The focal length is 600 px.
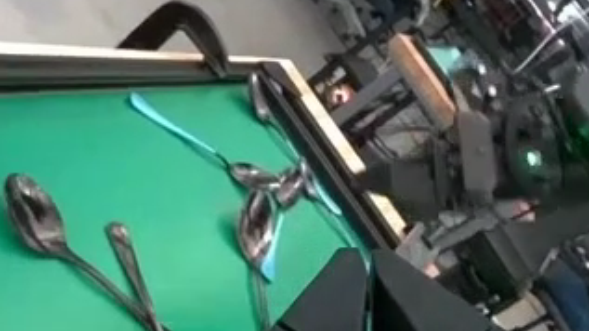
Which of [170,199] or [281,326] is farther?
[170,199]

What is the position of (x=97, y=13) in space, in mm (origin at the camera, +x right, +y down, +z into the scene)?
(-698, -538, 2158)

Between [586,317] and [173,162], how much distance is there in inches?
90.12

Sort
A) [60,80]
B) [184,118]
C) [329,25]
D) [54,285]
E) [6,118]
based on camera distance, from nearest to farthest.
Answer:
[54,285]
[6,118]
[60,80]
[184,118]
[329,25]

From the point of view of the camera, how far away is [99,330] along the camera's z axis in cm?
35.6

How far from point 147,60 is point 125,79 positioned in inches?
1.50

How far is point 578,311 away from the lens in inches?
91.83

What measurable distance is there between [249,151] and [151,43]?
158mm

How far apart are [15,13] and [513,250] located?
65.24 inches

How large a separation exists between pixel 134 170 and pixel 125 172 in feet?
0.035

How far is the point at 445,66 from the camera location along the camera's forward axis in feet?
7.448

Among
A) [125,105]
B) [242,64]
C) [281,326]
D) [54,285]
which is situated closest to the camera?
[281,326]

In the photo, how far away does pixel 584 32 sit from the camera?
4.302 m

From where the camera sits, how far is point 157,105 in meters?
0.551

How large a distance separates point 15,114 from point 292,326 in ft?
1.264

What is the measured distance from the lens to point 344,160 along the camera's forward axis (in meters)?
0.820

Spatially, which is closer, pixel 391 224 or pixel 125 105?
pixel 125 105

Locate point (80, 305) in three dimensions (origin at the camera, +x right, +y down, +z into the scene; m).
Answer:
(-0.126, 0.083, 0.357)

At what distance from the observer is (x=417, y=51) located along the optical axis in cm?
204.5

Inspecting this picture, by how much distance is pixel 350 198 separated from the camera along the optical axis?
2.471ft

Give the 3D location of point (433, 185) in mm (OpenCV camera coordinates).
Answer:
(103, 14, 440)

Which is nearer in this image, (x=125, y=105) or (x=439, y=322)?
(x=439, y=322)

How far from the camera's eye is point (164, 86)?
58.3 centimetres
